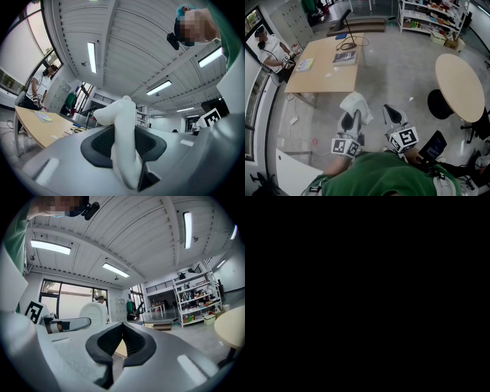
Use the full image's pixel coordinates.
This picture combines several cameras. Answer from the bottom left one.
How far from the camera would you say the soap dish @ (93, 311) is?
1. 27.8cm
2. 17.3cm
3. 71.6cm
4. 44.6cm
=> 2.
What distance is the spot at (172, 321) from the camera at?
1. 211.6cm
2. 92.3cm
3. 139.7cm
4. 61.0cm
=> 1.
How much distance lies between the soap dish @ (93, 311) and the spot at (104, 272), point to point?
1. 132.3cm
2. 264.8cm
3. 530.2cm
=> 2.
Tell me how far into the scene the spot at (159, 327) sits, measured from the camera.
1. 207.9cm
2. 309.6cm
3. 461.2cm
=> 1.
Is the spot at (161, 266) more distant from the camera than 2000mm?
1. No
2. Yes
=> 2.
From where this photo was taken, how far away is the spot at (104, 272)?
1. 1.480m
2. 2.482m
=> 2.
